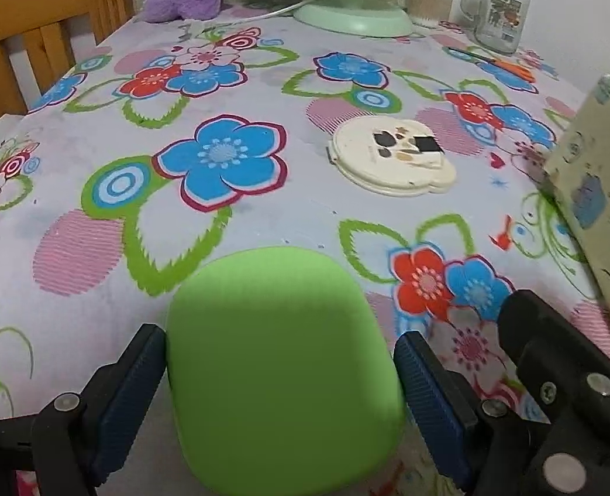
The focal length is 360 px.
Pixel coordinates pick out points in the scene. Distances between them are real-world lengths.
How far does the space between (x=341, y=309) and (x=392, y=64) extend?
310 mm

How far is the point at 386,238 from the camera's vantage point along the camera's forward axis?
0.181m

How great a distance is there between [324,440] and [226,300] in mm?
56

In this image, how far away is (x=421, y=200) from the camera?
0.202 meters

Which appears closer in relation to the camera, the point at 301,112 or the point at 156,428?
the point at 156,428

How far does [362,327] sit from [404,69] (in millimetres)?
308

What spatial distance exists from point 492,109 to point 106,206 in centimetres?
33.5

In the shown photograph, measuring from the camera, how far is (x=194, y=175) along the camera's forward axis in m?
0.202

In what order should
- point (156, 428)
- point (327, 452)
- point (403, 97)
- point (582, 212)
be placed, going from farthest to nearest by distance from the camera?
point (403, 97) > point (582, 212) > point (156, 428) > point (327, 452)

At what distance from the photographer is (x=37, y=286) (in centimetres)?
14.5

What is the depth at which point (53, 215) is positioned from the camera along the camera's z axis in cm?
17.5

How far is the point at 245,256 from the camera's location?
0.131m

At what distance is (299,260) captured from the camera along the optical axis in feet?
0.431

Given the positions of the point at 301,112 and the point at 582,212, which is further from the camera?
the point at 301,112

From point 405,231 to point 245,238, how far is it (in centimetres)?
8.3

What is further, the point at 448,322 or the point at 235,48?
the point at 235,48

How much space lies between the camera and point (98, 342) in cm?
13.3

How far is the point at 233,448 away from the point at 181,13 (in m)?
0.525

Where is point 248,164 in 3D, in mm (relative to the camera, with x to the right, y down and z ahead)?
(-34, -50, 211)

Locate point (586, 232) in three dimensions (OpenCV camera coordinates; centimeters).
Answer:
(17.8, -0.8, 17.5)

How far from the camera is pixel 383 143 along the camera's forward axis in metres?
0.220

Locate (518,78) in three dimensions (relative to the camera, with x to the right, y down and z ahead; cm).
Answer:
(27.9, -21.2, 36.6)

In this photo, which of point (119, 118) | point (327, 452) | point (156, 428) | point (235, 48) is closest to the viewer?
point (327, 452)
